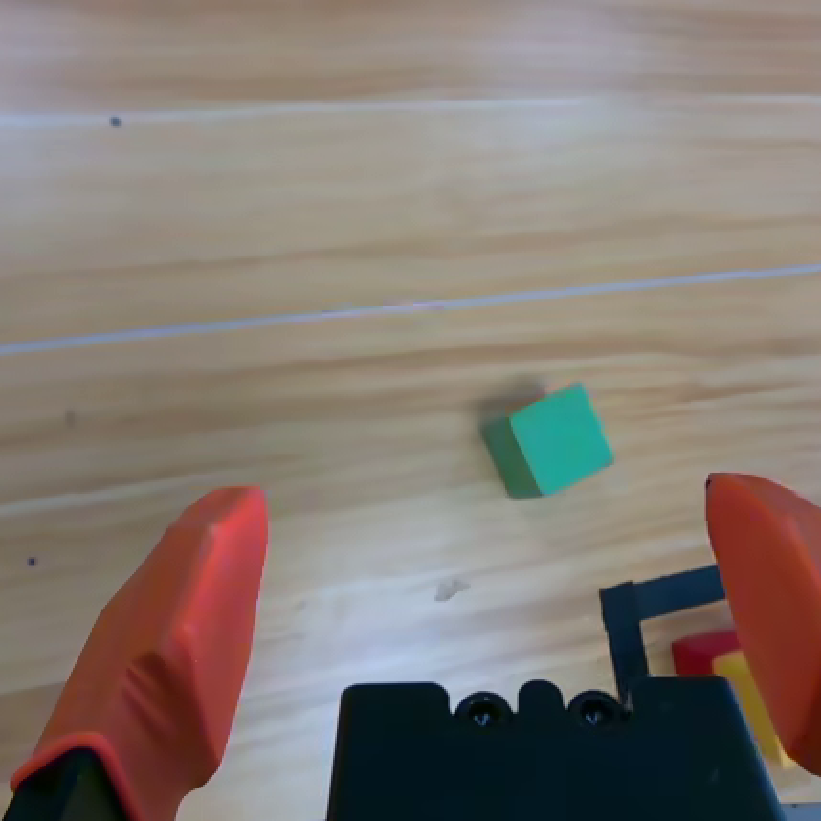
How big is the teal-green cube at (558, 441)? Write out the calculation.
Real size ≈ 5.2 cm
Edges: (499, 468), (600, 422)
Size in pixels = sqrt((600 - 499)^2 + (468 - 422)^2) = 111 px
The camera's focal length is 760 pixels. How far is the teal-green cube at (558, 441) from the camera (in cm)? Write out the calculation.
Distance from the camera = focal length * real size / size in pixels = 760 * 5.2 / 111 = 35.6 cm
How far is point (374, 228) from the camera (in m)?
0.36
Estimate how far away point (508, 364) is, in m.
0.38
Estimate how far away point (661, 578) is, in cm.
39.2
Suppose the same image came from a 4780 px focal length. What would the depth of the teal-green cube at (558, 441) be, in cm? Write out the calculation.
Distance from the camera = focal length * real size / size in pixels = 4780 * 5.2 / 111 = 223.9 cm
